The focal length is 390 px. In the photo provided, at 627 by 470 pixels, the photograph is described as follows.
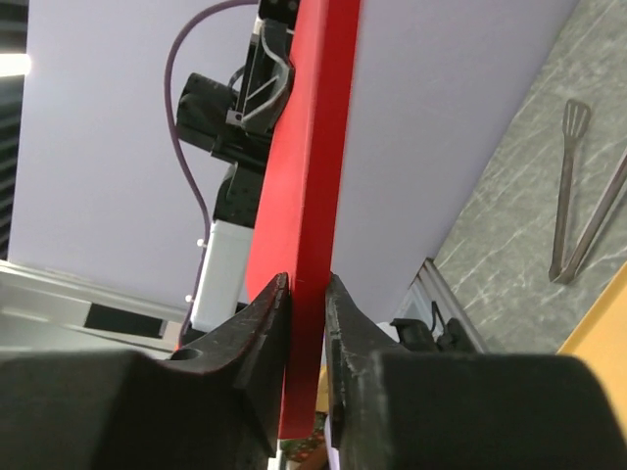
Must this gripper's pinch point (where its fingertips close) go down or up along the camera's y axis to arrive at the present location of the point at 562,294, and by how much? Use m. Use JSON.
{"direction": "down", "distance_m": 0.064}

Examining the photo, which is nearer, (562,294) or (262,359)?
(262,359)

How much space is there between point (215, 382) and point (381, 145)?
0.75m

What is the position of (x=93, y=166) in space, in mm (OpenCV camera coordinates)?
(-444, -129, 745)

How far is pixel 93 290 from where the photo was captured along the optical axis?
84.1cm

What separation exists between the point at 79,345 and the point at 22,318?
49.1 centimetres

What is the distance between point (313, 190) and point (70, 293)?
2.987 feet

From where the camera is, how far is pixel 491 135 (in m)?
0.76

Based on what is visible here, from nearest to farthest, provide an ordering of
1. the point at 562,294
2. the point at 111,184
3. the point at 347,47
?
the point at 347,47 < the point at 562,294 < the point at 111,184

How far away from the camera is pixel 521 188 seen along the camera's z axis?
652 mm

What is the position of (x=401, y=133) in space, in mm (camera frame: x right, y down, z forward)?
(157, -194, 751)

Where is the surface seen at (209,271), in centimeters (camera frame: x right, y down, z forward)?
(-13.8, 4.8, 47.5)

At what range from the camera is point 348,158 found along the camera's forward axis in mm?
766

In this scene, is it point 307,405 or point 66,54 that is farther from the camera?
point 66,54

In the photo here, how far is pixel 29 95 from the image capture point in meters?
0.69

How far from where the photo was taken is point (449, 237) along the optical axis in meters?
0.83

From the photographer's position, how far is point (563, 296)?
1.678 feet

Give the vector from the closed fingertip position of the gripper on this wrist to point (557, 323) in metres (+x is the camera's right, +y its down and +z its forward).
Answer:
(0.321, 0.102, 0.358)

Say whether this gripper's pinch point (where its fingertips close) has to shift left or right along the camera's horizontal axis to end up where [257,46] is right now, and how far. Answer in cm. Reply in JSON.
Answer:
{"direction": "left", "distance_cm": 5.0}

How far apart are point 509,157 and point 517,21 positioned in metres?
0.24

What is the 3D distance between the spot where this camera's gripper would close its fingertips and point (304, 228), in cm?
3.4

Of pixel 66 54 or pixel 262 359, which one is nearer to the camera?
pixel 262 359

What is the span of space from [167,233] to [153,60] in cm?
33.8

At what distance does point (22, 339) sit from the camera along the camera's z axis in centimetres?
291.6

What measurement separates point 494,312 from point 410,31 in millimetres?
505

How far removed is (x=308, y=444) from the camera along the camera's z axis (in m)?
1.03

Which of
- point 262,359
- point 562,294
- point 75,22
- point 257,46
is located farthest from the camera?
point 75,22
